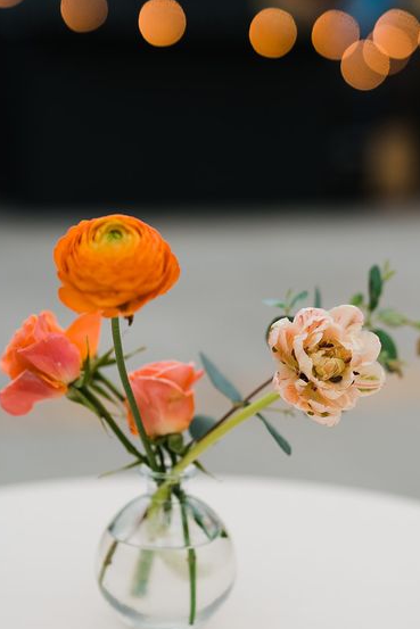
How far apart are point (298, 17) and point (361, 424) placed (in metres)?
3.49

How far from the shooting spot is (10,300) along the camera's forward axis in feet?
10.9

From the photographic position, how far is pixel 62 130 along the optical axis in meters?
5.09

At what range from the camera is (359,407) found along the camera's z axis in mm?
2363

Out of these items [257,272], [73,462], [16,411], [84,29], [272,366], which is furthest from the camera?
[84,29]

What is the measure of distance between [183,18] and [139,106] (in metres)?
0.52

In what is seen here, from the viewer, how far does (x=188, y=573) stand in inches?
23.0

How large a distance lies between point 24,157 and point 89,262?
4.80m

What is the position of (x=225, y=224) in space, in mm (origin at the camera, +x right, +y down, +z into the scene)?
(82, -463, 5137)

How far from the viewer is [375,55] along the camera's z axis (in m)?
5.84

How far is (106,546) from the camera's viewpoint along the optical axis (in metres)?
0.60

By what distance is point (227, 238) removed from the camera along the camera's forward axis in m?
4.74

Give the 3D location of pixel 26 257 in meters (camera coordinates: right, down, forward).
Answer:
(-0.77, -0.24, 4.16)

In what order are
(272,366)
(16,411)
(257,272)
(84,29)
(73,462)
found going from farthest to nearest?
(84,29) → (257,272) → (272,366) → (73,462) → (16,411)

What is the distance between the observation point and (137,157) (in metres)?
5.26

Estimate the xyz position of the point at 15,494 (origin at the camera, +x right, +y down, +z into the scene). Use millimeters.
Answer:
(-163, 151, 833)

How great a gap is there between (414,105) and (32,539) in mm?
6088

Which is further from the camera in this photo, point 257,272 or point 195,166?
point 195,166

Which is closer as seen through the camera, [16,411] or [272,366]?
[16,411]

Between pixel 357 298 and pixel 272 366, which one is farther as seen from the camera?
pixel 272 366

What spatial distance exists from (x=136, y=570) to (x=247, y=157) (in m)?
5.00

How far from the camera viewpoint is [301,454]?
206 cm

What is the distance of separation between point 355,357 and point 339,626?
0.21 m
